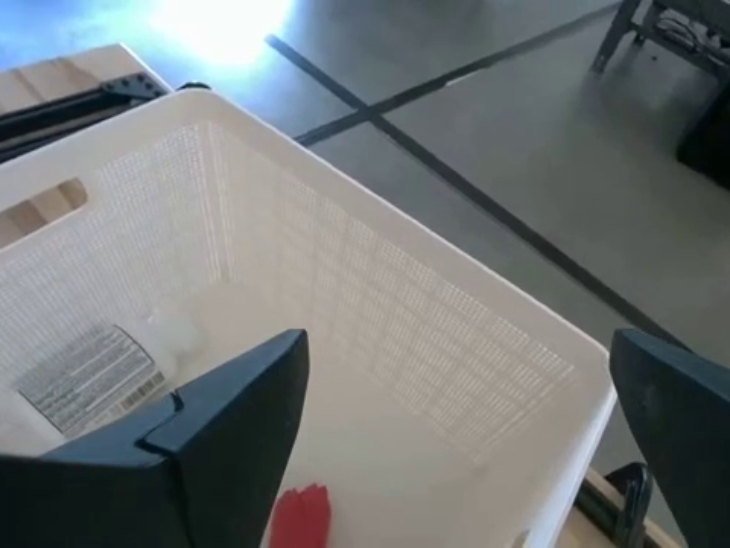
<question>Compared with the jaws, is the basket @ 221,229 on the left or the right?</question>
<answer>left</answer>
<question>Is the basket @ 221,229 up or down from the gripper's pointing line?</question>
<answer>down</answer>
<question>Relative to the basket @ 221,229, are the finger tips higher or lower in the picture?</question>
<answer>lower</answer>
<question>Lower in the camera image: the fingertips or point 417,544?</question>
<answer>point 417,544</answer>
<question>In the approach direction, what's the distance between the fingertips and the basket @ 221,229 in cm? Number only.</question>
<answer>34.5</answer>
